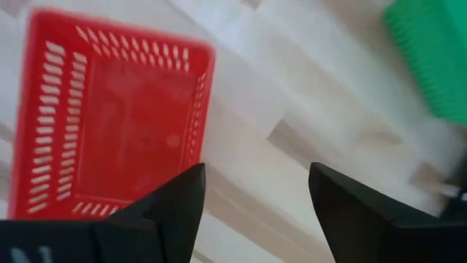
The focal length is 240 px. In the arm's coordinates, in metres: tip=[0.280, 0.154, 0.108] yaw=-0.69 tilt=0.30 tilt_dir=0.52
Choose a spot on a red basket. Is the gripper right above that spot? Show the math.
Red basket: pixel (117, 79)
Spot straight below the gripper: (231, 141)
Error right in the picture ≈ -0.103 m
Error up in the picture ≈ 0.057 m
Picture right, in the arm's axes = (cos(yaw), sin(yaw)) = (cos(-0.69), sin(-0.69)) = (0.771, -0.637)
Picture up, in the arm's axes = (-sin(yaw), cos(yaw)) = (0.637, 0.771)
Move = error right × picture right + error up × picture up = -0.103 × (0.771, -0.637) + 0.057 × (0.637, 0.771) = (-0.043, 0.110) m
Goal = tip + move = (0.280, 0.154) + (-0.043, 0.110) = (0.237, 0.264) m
Distance to move = √((-0.043)² + 0.110²) = 0.118 m
Lined up (within 0.02 m)? 0.118 ≥ 0.02, so no
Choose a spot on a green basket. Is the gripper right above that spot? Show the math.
Green basket: pixel (425, 22)
Spot straight below the gripper: (231, 141)
Error right in the picture ≈ 0.159 m
Error up in the picture ≈ 0.106 m
Picture right, in the arm's axes = (cos(yaw), sin(yaw)) = (cos(-0.69), sin(-0.69)) = (0.771, -0.637)
Picture up, in the arm's axes = (-sin(yaw), cos(yaw)) = (0.637, 0.771)
Move = error right × picture right + error up × picture up = 0.159 × (0.771, -0.637) + 0.106 × (0.637, 0.771) = (0.190, -0.020) m
Goal = tip + move = (0.280, 0.154) + (0.190, -0.020) = (0.470, 0.134) m
Distance to move = √(0.190² + (-0.020)²) = 0.191 m
Lined up (within 0.02 m)? 0.191 ≥ 0.02, so no
